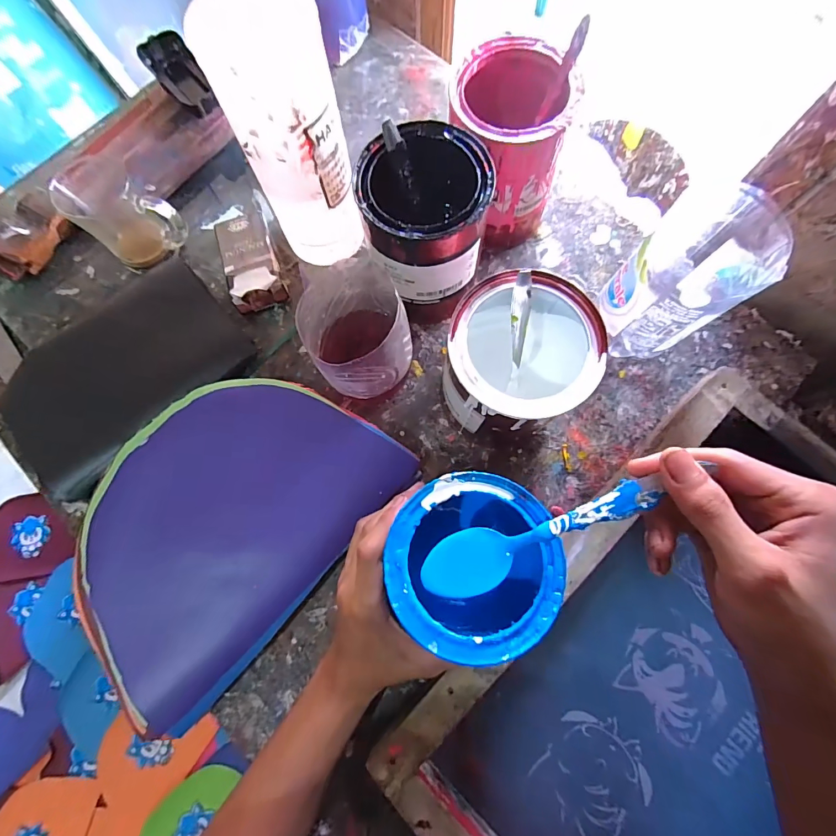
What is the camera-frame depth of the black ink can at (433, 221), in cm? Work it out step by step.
Edge pixels: (424, 120), (424, 324)
Physical span across the line of sight ≈ 18.7 cm
Span in pixels = 324 − 120 = 204 px
Focal length ≈ 400 px
Distance = focal length × physical span / span in pixels = 400 × 18.7 / 204 = 36.7 cm
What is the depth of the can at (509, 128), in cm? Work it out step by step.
Edge pixels: (508, 34), (506, 248)
Physical span across the line of sight ≈ 20.9 cm
Span in pixels = √((508 − 506)² + (248 − 34)²) = 214 px
Distance = focal length × physical span / span in pixels = 400 × 20.9 / 214 = 39.1 cm
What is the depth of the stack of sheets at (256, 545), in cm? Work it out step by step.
Edge pixels: (393, 439), (134, 724)
Physical span across the line of sight ≈ 35.5 cm
Span in pixels = √((393 − 134)² + (724 − 439)²) = 385 px
Distance = focal length × physical span / span in pixels = 400 × 35.5 / 385 = 36.9 cm
